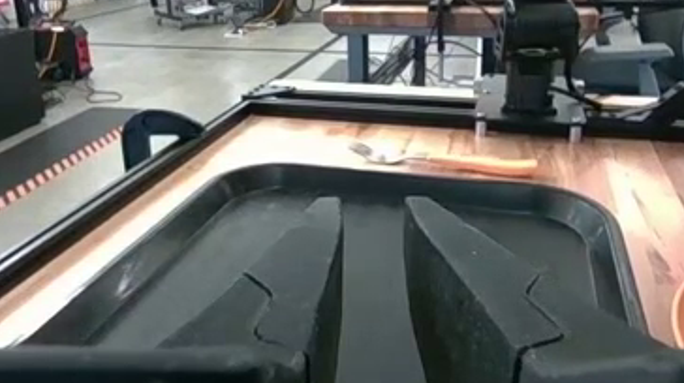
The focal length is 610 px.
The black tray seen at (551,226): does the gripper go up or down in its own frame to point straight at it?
down
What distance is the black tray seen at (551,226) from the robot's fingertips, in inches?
~17.7 in
